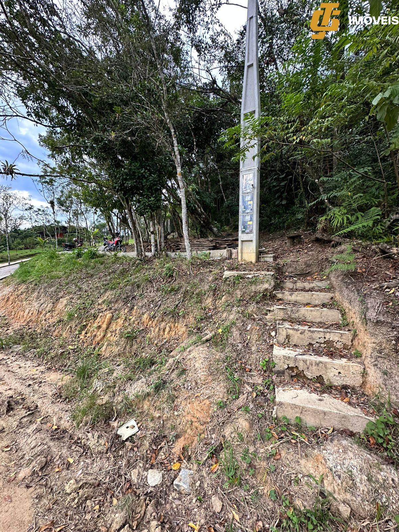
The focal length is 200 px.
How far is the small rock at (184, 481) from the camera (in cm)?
177.0
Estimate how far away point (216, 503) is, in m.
1.569
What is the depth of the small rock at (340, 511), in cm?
128.3
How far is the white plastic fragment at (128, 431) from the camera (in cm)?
227.0
